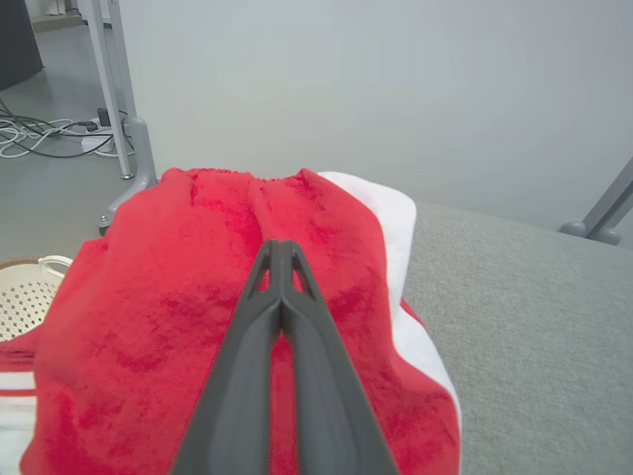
How far do you reckon the shorts at (158, 323) is from the metal frame leg at (107, 78)? Measure in cm. Tell me briefly.
Straight line: 93.8 centimeters.

From this vantage point, how far off is the shorts at (158, 323)? Measure in cm. Tell me briefly.
Somewhere near 12.5 centimeters.

Pick the nearer of pixel (2, 286) and the metal frame leg at (107, 78). Tell me briefly.
The closer one is pixel (2, 286).

Tell me the distance from the viewpoint to pixel (81, 367). Measure in cm. Tell me briefly.
11.6 centimeters.

Compute the norm of the vector from pixel (2, 286) to pixel (126, 256). Measure in cm. Tell me briefly.
55.6 centimeters or so.

Which of pixel (234, 94) or pixel (88, 165) is the shorter distance from the camera? Tell me briefly.
Pixel (234, 94) is nearer the lens.

So how far away from us is pixel (126, 256) in this picture? Measure in cm. Tell me briefly.
Pixel (126, 256) sits about 13.3 centimeters away.

